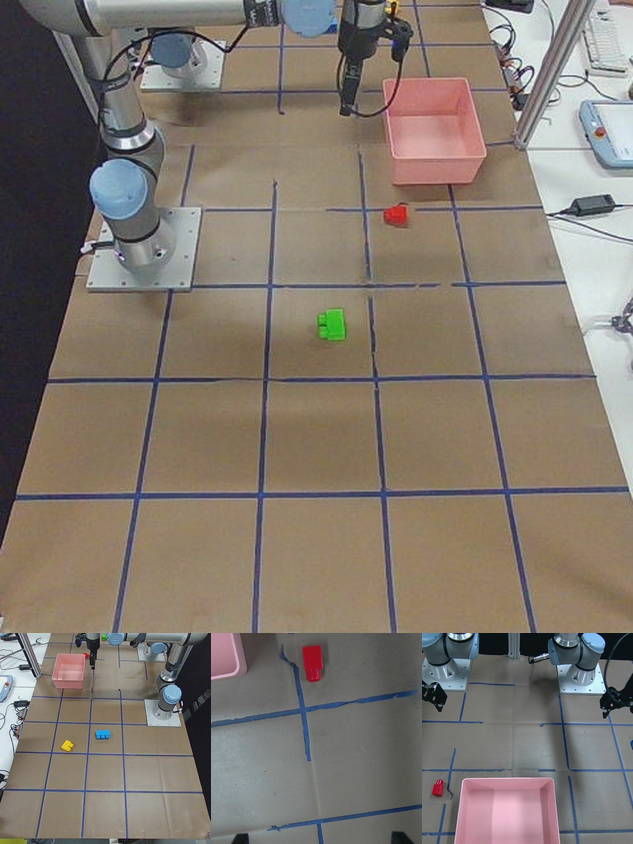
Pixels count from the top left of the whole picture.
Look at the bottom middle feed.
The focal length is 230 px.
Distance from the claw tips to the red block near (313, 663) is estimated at 321 mm.
